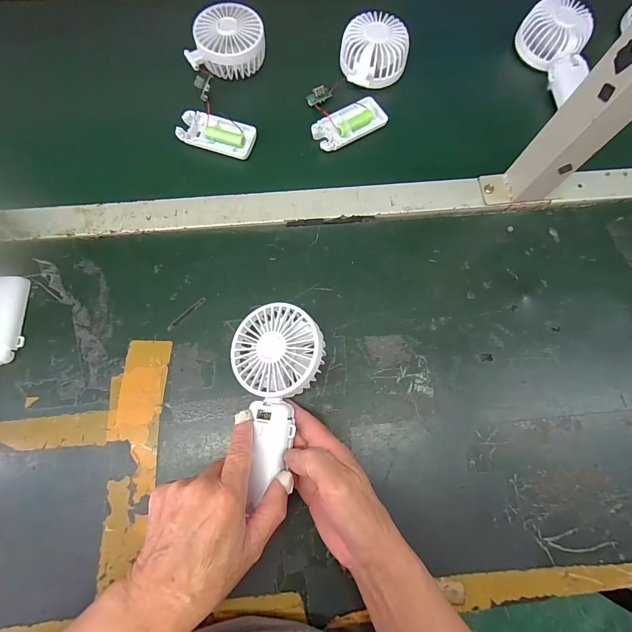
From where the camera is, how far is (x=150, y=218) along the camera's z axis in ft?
1.290

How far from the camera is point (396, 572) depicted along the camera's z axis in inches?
9.55

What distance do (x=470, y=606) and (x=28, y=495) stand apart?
41.6 cm

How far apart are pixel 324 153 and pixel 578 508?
47.1 cm

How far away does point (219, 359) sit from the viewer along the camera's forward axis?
356 mm

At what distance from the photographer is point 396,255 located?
1.297 ft

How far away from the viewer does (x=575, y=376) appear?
355mm

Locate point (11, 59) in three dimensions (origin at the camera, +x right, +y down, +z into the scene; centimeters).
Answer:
(-42.7, -36.0, 47.5)

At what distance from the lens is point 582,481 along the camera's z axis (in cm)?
32.8

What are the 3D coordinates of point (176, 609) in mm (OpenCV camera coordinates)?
(-86, 180, 205)

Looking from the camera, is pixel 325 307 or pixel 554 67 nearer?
pixel 325 307

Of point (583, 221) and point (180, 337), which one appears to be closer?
point (180, 337)

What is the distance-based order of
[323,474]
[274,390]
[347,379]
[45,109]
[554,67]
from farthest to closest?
[45,109]
[554,67]
[347,379]
[274,390]
[323,474]

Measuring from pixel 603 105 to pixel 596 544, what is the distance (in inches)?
15.34

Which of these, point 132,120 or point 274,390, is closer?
point 274,390

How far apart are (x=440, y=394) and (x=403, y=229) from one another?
19.7cm

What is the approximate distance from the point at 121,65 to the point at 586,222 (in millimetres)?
706

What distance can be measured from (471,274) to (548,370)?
130 mm

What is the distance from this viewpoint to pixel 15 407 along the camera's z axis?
33.4 cm

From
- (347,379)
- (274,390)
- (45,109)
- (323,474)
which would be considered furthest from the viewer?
(45,109)

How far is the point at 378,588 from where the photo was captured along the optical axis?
0.818ft

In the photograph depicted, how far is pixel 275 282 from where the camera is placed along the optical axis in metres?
0.385

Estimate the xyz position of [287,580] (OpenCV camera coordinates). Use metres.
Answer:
(-0.026, 0.236, 0.299)
